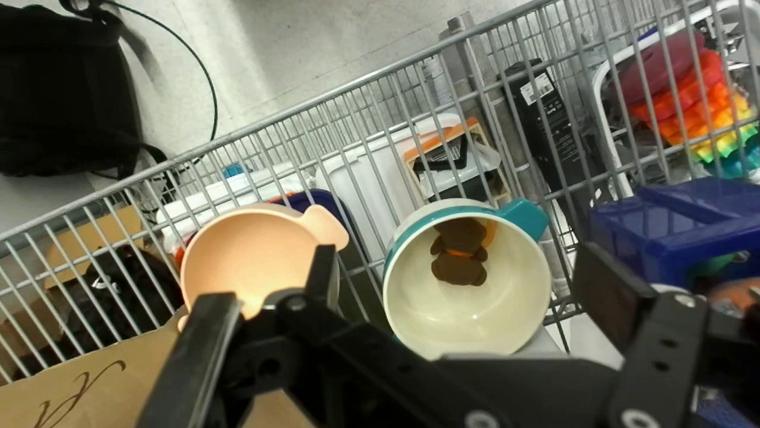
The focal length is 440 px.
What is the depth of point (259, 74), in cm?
102.1
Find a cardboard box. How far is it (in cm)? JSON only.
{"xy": [88, 393], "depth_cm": 32.4}
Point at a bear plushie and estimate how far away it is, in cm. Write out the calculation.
Location: (458, 268)
Endpoints: (430, 251), (487, 251)
Size in pixels = 487 - 430 = 57 px
True size ≈ 4.5 cm
Depth = focal length * true size / size in pixels = 440 * 4.5 / 57 = 34.7 cm
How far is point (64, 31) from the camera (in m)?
0.760
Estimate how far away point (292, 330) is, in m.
0.107
